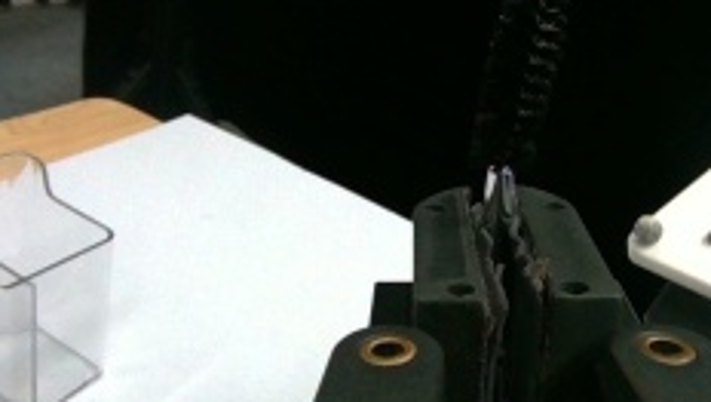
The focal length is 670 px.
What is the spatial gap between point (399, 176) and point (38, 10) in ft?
5.67

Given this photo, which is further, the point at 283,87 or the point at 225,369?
the point at 283,87

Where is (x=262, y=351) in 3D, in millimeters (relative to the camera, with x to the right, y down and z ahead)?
(-53, 87, 389)

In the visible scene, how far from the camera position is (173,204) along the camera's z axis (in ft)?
1.64

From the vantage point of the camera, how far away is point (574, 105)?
1.11 meters

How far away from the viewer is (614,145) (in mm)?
1092

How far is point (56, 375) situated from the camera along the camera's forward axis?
31.6 cm

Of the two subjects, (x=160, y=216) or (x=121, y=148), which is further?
(x=121, y=148)

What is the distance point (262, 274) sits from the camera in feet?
1.48

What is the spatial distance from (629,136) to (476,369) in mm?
1099

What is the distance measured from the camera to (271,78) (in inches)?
56.78

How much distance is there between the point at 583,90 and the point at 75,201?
86.8cm

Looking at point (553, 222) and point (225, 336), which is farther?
point (225, 336)

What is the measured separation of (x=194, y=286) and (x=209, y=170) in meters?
0.15

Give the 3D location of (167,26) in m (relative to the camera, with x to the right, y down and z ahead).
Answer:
(-0.393, -0.368, 1.459)

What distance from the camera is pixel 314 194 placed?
558 millimetres

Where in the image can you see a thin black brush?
(522, 53)

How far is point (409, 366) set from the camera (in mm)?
69
